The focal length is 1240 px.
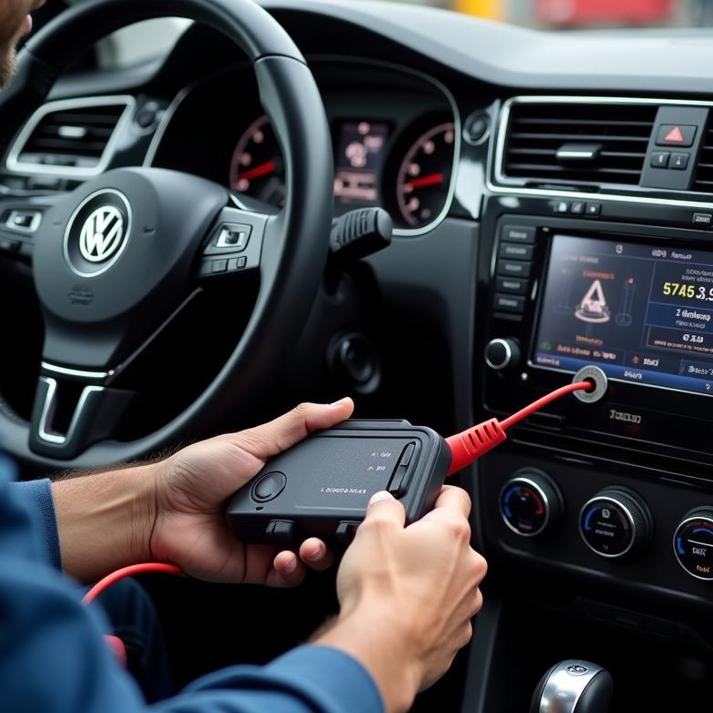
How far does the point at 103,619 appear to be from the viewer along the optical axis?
174 centimetres

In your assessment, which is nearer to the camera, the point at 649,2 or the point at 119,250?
the point at 119,250

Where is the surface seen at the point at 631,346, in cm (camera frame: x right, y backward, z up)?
(36, -162, 1)

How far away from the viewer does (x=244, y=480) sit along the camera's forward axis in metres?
1.33

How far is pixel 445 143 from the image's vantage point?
1.99 m

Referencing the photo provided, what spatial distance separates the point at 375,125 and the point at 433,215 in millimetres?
216

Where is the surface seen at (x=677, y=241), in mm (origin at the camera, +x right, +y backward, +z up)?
(410, -1583, 148)

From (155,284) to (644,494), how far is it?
2.31ft

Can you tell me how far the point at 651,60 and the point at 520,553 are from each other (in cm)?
72

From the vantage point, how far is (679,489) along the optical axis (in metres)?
1.62

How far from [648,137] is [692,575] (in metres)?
0.59

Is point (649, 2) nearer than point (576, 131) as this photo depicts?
No

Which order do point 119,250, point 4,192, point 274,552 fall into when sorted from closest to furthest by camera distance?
point 274,552 < point 119,250 < point 4,192

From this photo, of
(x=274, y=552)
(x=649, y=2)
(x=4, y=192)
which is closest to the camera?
(x=274, y=552)

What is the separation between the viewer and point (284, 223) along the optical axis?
1519 mm

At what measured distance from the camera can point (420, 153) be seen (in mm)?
2037

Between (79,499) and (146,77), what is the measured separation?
3.14 ft

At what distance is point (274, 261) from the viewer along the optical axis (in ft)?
4.98

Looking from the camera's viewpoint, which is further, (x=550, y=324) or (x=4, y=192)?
(x=4, y=192)

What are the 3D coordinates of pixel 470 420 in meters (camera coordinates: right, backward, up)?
(0.17, -1.85, -0.10)

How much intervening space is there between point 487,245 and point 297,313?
42cm

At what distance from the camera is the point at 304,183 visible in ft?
4.93

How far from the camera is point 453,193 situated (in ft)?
6.10
